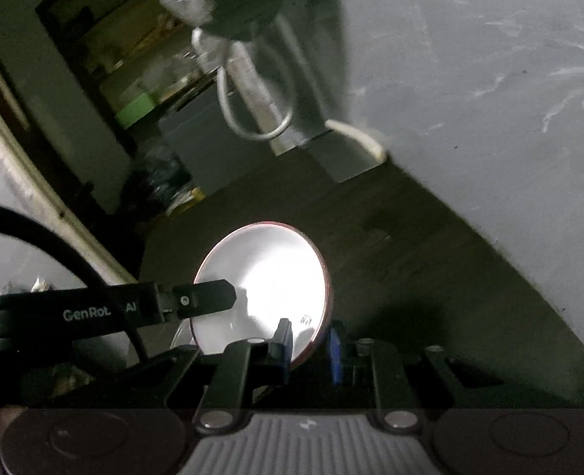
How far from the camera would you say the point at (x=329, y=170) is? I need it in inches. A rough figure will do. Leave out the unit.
20

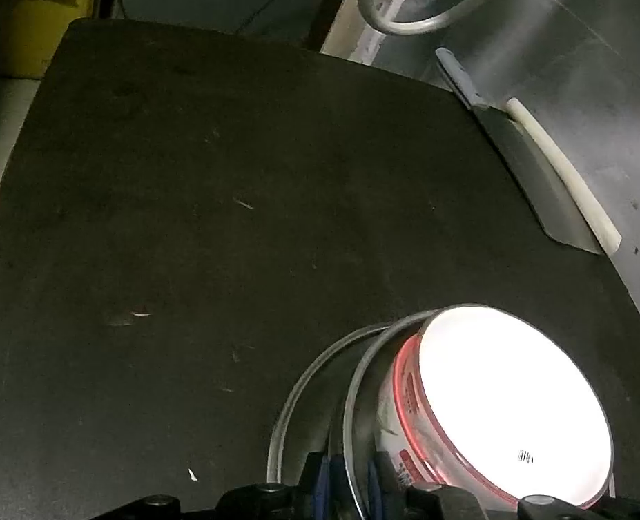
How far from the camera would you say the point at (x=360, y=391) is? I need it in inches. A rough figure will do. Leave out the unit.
7

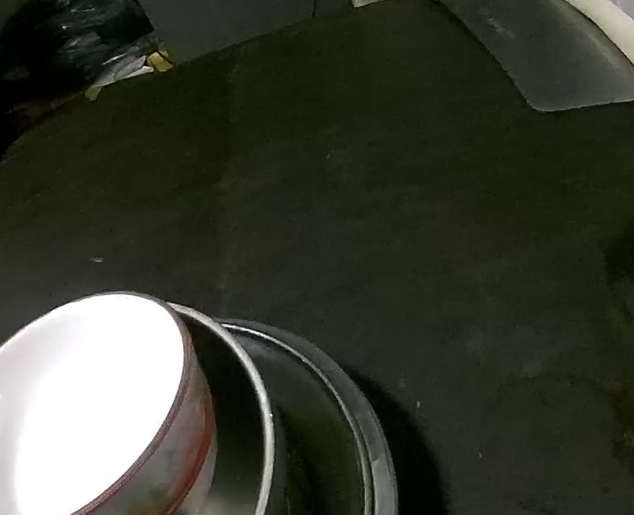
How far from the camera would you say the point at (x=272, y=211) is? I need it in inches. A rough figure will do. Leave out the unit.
13

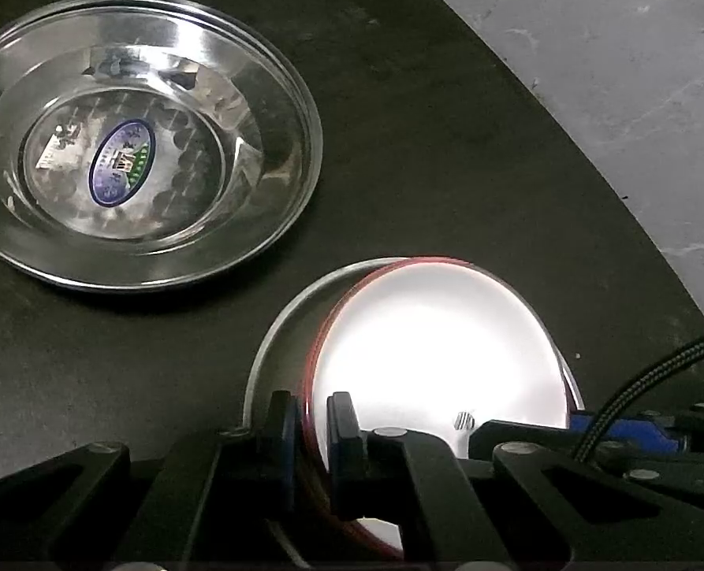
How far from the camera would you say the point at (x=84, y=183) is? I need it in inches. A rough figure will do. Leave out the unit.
9

